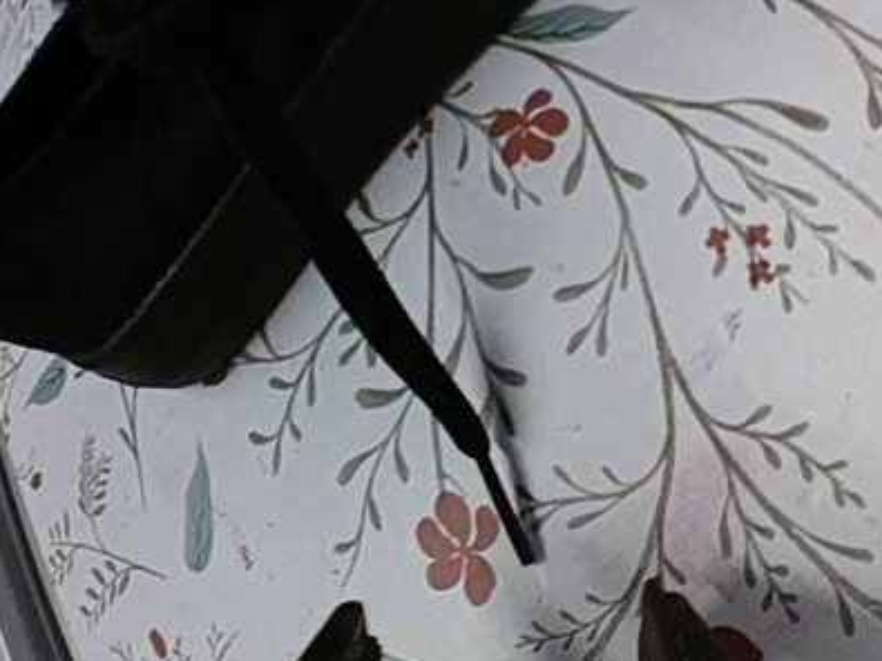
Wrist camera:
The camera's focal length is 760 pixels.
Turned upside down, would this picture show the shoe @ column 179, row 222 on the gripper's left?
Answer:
no
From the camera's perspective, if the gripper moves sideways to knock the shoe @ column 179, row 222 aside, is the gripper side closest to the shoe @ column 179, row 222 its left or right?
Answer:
left
